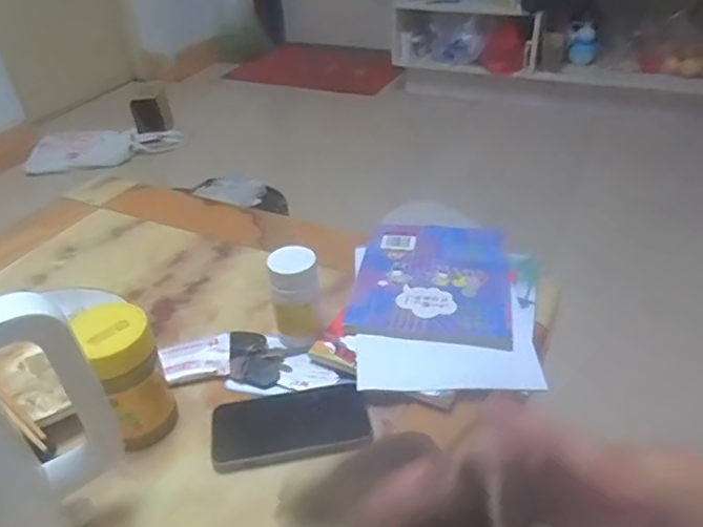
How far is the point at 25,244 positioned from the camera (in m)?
0.864

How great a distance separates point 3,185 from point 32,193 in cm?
10.8

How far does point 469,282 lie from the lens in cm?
67.7

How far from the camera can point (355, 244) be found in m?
0.802

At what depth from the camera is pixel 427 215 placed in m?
1.517

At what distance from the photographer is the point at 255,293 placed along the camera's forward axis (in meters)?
0.732

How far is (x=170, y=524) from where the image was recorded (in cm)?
48.2

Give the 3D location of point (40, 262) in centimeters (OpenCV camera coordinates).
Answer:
(-42.2, -0.1, 79.4)

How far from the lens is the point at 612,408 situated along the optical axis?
171.0 cm

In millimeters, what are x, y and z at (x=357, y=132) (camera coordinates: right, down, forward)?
(26, -531, 2376)

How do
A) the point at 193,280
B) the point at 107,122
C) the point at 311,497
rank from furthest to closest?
the point at 107,122 > the point at 193,280 > the point at 311,497

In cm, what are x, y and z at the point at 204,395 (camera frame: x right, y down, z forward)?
(-15.0, 13.4, 59.6)

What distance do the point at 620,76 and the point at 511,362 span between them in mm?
2154

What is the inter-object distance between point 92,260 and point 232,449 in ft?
1.356

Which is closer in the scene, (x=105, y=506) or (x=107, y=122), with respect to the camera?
(x=105, y=506)

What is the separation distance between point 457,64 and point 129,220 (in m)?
1.880

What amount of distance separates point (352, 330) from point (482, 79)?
204.5cm

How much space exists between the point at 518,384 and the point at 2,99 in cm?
215.1

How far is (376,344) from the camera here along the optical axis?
613 millimetres

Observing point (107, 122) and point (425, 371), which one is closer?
point (425, 371)

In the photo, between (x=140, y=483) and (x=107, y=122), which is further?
(x=107, y=122)

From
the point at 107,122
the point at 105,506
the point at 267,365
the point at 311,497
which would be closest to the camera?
the point at 311,497

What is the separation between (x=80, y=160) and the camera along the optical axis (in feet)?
6.904
